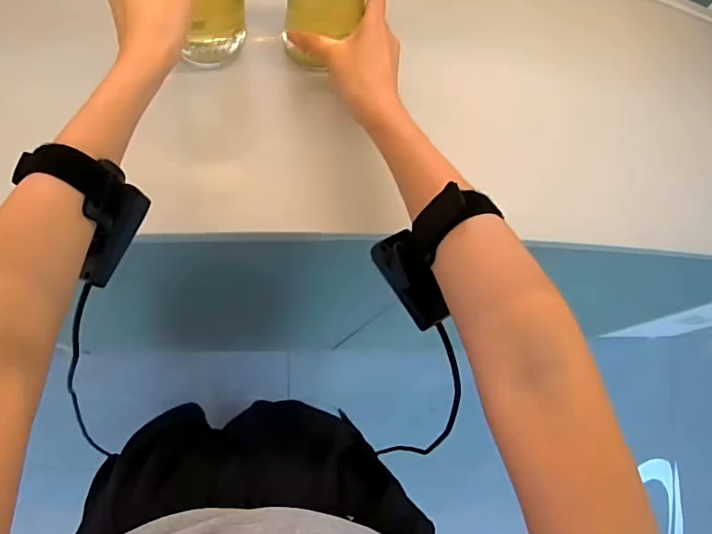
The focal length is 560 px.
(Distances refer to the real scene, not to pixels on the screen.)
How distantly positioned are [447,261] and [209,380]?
41.64 inches

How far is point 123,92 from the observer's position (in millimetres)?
302

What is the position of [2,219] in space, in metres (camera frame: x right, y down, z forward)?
(-0.175, -0.028, 0.239)

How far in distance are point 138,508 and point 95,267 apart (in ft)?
0.596

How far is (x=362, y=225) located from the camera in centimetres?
49.3

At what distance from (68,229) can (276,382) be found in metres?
1.093

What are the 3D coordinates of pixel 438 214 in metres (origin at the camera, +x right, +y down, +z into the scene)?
(0.051, -0.033, 0.343)

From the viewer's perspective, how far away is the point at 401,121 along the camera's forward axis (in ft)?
1.265

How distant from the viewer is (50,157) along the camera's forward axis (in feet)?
0.881

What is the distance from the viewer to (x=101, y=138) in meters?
0.292

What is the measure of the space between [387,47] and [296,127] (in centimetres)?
11.5

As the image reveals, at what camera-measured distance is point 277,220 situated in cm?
47.0

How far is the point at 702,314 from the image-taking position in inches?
48.94

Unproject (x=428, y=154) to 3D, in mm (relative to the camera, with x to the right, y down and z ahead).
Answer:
(50, -75, 371)

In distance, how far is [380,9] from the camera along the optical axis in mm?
432

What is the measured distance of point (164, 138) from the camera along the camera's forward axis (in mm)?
461
